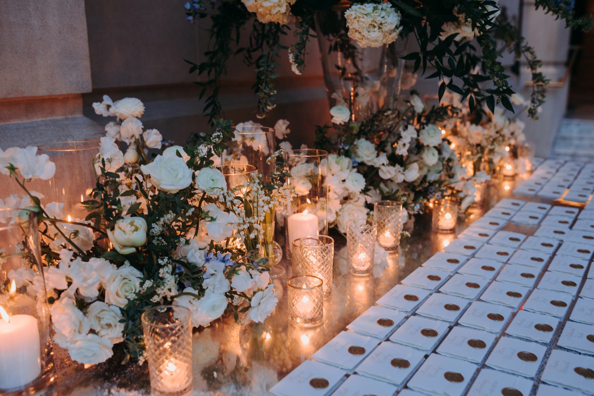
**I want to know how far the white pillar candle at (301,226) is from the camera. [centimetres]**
171.8 centimetres

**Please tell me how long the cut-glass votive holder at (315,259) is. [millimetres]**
126 millimetres

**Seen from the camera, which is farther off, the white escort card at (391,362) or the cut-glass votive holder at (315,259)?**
The cut-glass votive holder

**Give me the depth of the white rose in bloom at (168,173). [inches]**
54.0 inches

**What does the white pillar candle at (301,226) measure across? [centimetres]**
7.4 centimetres

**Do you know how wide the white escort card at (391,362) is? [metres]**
0.075 metres

